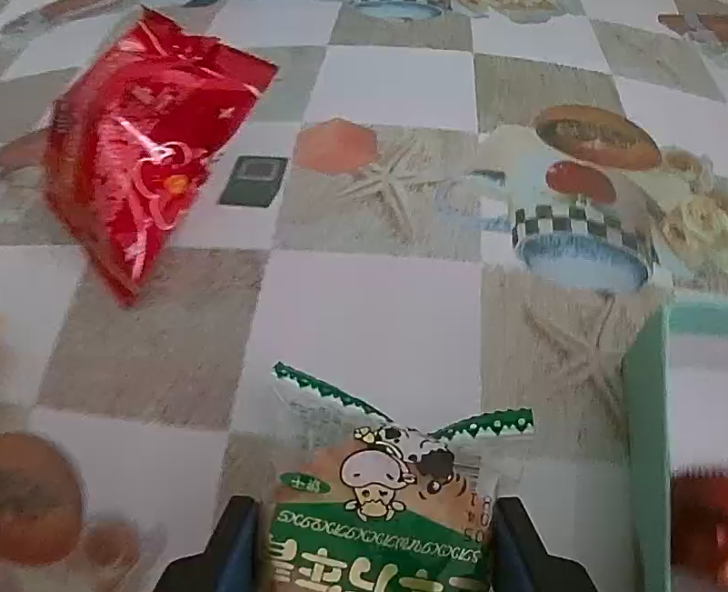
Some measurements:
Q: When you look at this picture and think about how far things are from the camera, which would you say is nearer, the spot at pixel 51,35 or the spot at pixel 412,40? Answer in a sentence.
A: Comparing how far the spot at pixel 51,35 and the spot at pixel 412,40 are from the camera, the nearer is the spot at pixel 412,40.
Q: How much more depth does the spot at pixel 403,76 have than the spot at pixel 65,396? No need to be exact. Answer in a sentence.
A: The difference in camera distance, the spot at pixel 403,76 minus the spot at pixel 65,396, is 3 inches.
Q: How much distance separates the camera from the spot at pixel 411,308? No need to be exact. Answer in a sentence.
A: Measured from the camera, the spot at pixel 411,308 is 6 inches away.
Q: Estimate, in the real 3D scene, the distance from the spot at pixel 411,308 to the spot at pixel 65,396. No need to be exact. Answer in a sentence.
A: Between the spot at pixel 411,308 and the spot at pixel 65,396, the distance is 4 inches.
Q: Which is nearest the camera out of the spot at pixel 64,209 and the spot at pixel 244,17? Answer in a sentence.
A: In the comparison between the spot at pixel 64,209 and the spot at pixel 244,17, the closer to the camera is the spot at pixel 64,209.
